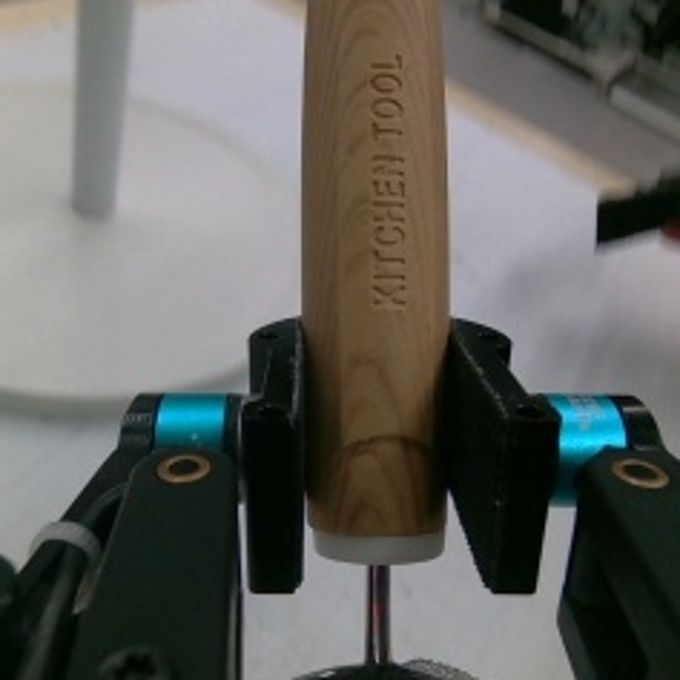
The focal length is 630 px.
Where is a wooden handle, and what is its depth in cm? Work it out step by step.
Pixel: (374, 251)
Edges: (305, 282), (446, 282)
Apparent size = 446 - 305 = 141 px
Actual size ≈ 1.9 cm
Distance = focal length · actual size / apparent size = 630 · 1.9 / 141 = 8.5 cm
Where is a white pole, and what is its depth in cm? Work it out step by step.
Pixel: (104, 153)
Edges: (74, 109), (123, 110)
Apparent size = √((123 - 74)² + (110 - 109)²) = 49 px
Actual size ≈ 1.8 cm
Distance = focal length · actual size / apparent size = 630 · 1.8 / 49 = 23.1 cm
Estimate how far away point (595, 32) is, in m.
2.809
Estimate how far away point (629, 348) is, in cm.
34.5
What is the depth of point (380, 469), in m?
0.082
